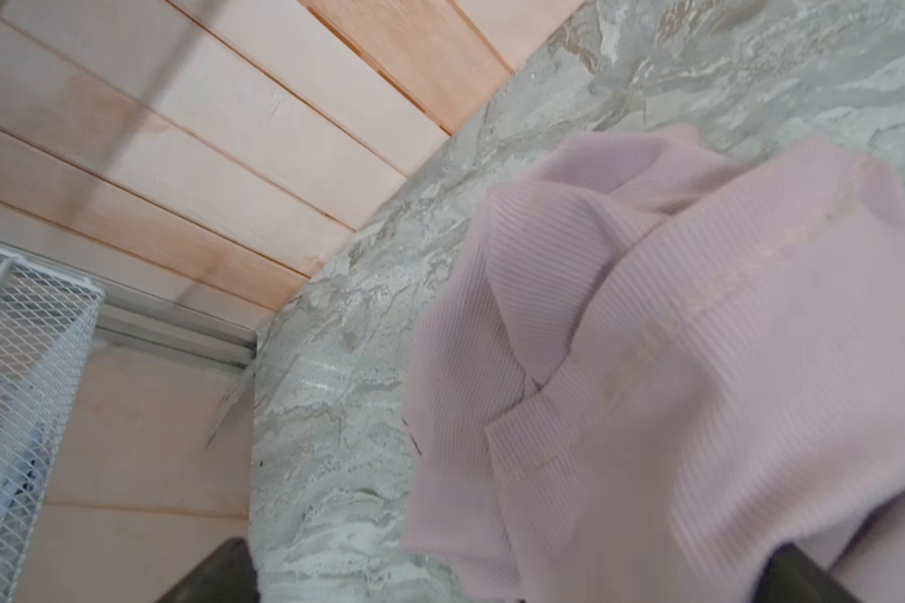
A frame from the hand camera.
<question>What's the approach-axis offset to the pale lilac-pink cloth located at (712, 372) from the fingertips?</question>
<answer>1.6 cm.</answer>
<question>I need to point straight at the pale lilac-pink cloth. How much left/right, how much up/down?</question>
<answer>4.2 cm to the right, then 3.0 cm up.</answer>
